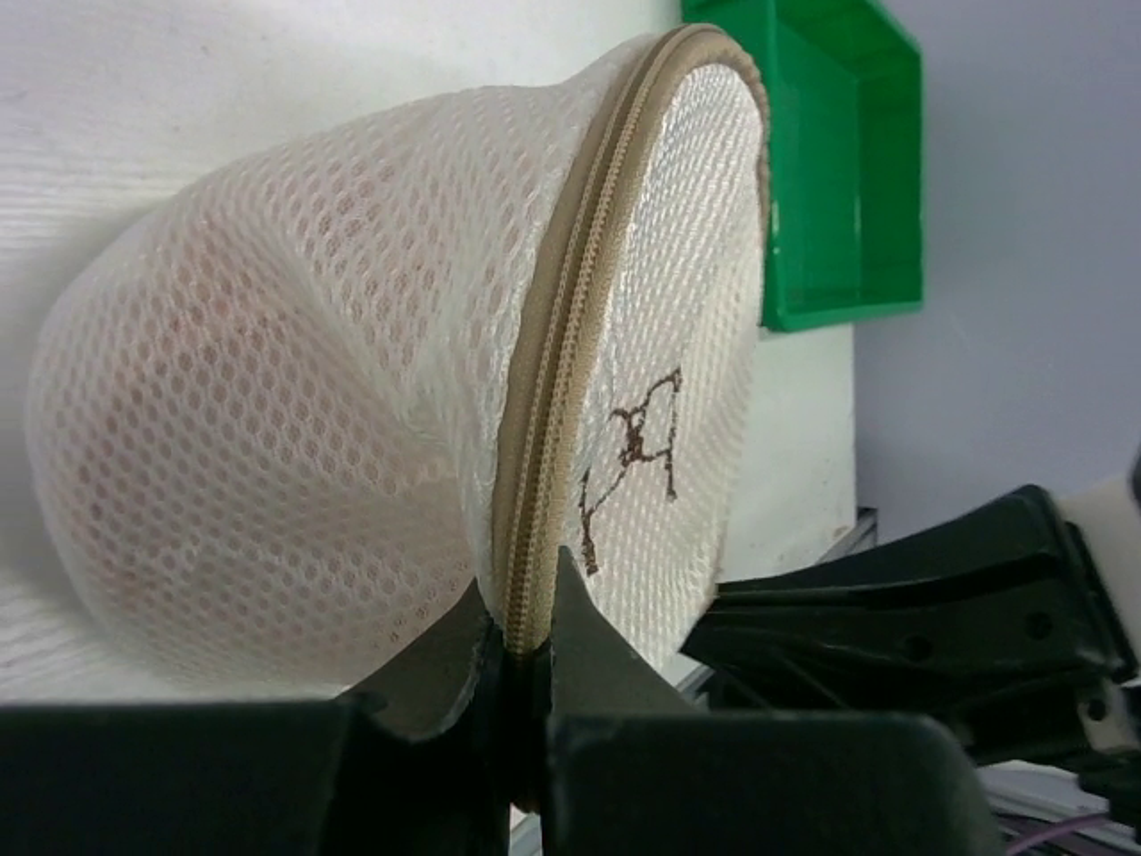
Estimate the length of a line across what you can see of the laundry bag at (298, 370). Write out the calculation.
Real size ≈ 17.8 cm
Edges: (28, 389), (752, 340)
Size in pixels = sqrt((752 - 28)^2 + (389 - 340)^2) = 726 px
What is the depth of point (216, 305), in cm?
13.8
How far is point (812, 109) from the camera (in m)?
0.59
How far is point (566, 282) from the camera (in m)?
0.09
